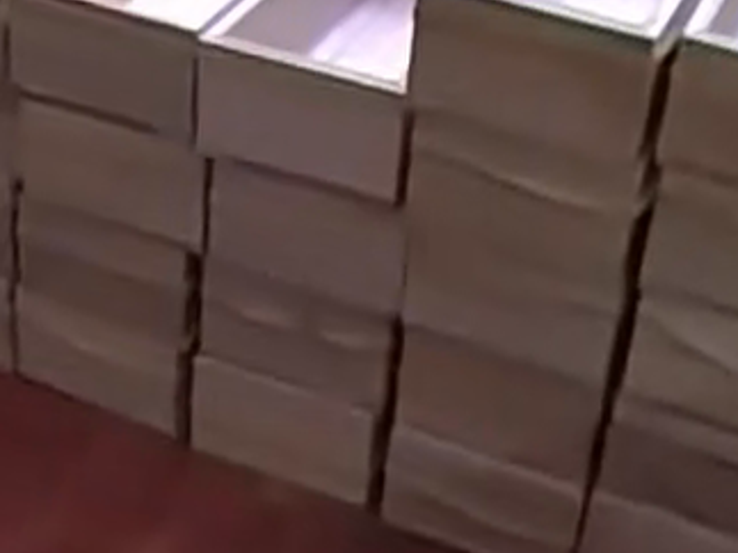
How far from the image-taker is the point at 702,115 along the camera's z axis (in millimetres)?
697

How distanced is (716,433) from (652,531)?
0.076 m

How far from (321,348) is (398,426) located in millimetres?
54

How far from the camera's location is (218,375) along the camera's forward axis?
0.892m

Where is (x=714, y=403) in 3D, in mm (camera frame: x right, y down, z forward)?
(153, 56, 763)

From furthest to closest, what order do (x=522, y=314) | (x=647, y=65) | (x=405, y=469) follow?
1. (x=405, y=469)
2. (x=522, y=314)
3. (x=647, y=65)

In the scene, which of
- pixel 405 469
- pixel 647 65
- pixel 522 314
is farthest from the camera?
pixel 405 469

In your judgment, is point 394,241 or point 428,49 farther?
point 394,241

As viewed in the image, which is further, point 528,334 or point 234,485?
point 234,485

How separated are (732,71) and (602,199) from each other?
7.9 centimetres

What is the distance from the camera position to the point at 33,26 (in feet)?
2.671

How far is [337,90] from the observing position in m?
0.758

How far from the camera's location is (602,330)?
774mm

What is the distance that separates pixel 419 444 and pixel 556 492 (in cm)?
7.2

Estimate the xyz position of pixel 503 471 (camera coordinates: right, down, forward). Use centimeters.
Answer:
(6.6, 9.5, 84.2)

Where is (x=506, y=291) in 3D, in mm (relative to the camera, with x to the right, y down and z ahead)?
(62, 7, 777)

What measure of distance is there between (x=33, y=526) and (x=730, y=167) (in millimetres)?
379

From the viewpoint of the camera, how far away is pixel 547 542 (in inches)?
33.76

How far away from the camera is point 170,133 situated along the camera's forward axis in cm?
81.3

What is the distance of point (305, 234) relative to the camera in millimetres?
814

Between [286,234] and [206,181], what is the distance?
46mm

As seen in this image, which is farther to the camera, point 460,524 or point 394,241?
point 460,524

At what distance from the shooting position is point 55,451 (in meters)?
0.882
